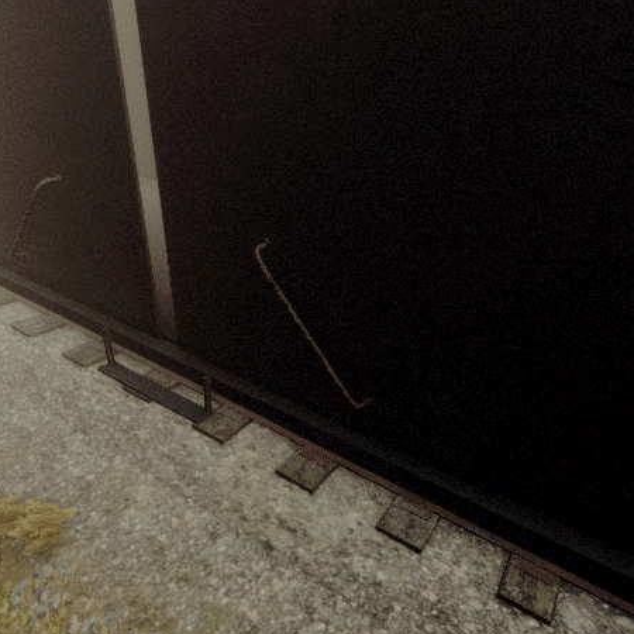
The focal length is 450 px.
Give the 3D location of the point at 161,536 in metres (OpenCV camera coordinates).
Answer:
(-1.25, 1.78, 3.57)

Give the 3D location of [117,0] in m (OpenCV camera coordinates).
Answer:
(-2.72, -4.32, 7.08)

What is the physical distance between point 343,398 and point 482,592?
6.27ft

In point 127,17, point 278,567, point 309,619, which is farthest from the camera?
point 127,17

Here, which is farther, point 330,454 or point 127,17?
point 127,17

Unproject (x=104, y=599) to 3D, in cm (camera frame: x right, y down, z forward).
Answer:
(-152, 205, 316)

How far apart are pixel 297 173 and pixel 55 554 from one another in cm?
338

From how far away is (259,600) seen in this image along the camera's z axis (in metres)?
3.11

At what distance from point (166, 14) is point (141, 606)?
3602 millimetres

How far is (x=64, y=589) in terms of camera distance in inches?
129

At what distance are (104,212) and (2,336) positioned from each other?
3569mm

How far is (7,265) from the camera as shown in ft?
14.7

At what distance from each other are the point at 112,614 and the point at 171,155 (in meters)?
3.09

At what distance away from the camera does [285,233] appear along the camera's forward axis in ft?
8.24

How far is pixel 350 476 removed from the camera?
4006mm

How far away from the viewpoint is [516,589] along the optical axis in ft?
9.90

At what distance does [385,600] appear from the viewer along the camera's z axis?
3054 millimetres

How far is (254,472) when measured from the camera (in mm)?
4014

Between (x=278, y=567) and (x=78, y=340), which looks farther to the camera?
(x=78, y=340)

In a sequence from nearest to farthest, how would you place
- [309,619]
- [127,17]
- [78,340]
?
[309,619]
[78,340]
[127,17]

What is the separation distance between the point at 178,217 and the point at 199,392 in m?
2.47

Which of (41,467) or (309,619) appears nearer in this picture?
(309,619)

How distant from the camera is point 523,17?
5.27 feet
